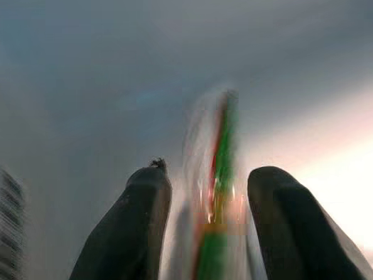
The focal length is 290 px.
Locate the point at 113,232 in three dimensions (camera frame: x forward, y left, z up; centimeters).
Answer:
(6.4, 1.6, -2.1)

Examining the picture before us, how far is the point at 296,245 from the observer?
0.064 metres

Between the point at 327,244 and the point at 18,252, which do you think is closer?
the point at 327,244

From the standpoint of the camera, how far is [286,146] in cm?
17.7

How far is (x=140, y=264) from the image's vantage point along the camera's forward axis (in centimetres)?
6.1

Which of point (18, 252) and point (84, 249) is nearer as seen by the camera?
point (84, 249)

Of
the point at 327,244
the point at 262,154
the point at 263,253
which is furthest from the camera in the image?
the point at 262,154

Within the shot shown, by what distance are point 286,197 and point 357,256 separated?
20mm

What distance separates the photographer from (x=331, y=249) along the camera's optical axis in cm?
6.0

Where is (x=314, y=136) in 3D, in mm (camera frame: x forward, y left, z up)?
(184, -81, 2)

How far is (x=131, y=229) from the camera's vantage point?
0.065 meters

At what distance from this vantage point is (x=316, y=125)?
189mm

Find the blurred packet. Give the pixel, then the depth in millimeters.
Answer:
(214, 208), 119 millimeters

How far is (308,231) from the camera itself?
65 millimetres

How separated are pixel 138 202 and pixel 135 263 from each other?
16 millimetres

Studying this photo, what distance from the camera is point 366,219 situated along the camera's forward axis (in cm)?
14.9

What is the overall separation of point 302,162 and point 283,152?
0.47 inches
